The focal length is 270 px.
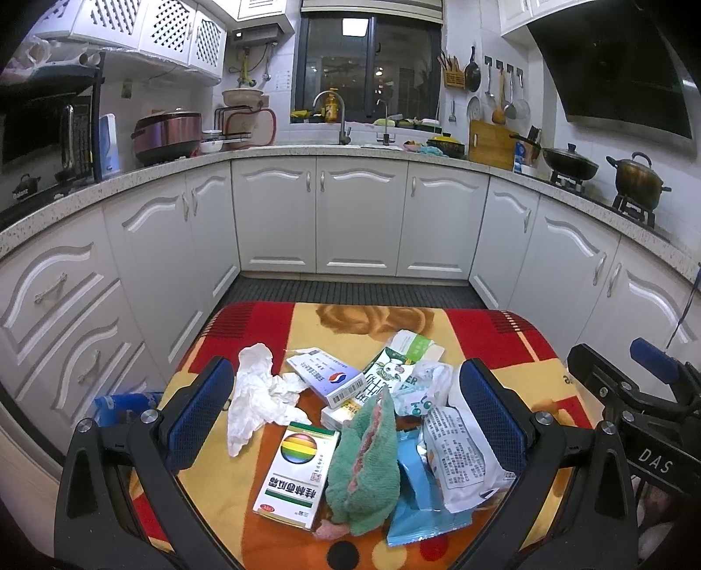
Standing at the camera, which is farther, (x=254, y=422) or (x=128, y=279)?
(x=128, y=279)

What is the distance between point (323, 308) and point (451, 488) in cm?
35.6

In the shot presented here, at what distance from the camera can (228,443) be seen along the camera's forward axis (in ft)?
0.715

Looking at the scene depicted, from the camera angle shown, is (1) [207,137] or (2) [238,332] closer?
(2) [238,332]

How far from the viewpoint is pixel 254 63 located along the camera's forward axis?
131.2 centimetres

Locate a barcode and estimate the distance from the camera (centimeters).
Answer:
(346,392), 24.8 centimeters

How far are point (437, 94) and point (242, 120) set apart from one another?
143.3cm

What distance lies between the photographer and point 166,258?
0.770 metres

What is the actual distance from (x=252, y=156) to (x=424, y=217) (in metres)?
0.956

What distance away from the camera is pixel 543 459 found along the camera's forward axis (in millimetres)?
46

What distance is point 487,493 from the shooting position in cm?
13.3

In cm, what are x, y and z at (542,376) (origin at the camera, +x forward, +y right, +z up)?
(31.3, 29.5, -13.6)

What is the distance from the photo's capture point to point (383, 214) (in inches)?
53.95

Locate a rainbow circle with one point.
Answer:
(298, 472)

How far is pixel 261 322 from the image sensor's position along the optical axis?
0.415 metres

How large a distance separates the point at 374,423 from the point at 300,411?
0.350ft

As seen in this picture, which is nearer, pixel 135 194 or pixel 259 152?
pixel 135 194

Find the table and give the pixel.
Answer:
[504, 338]

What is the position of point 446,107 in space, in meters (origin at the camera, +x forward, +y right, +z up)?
(1.516, 0.710, 1.277)

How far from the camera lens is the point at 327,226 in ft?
4.623
